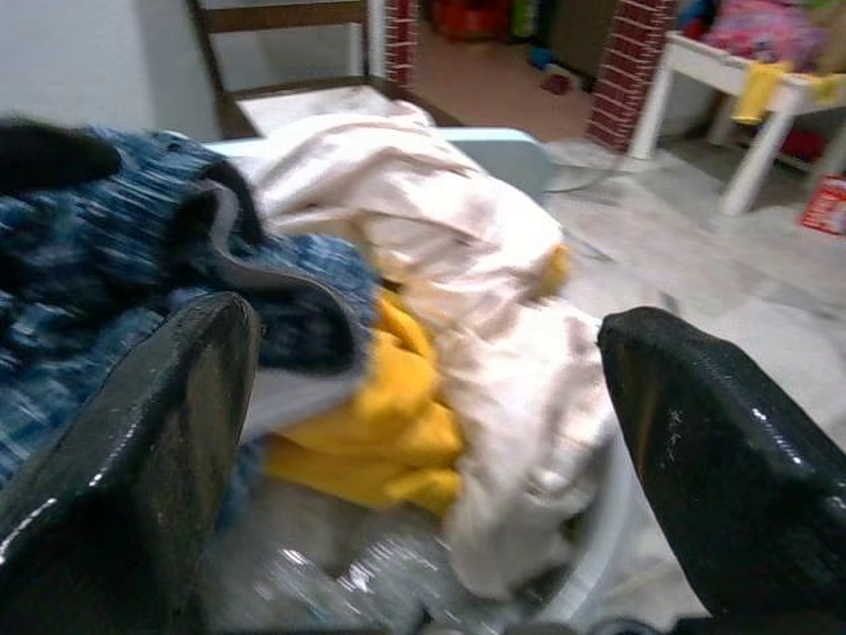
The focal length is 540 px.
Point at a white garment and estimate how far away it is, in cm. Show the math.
Position in the image: (465, 244)
Edge pixels: (352, 116), (571, 516)
Size in the image = √((571 − 352)² + (516 − 116)²) = 456 px
Real size ≈ 29.1 cm
Depth = focal length × real size ÷ size in the image = 540 × 29.1 ÷ 456 = 34.5 cm
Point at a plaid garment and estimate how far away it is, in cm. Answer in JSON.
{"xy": [101, 257], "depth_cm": 24.7}
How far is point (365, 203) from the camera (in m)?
0.354
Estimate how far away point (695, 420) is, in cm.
7.2
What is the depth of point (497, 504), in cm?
26.4
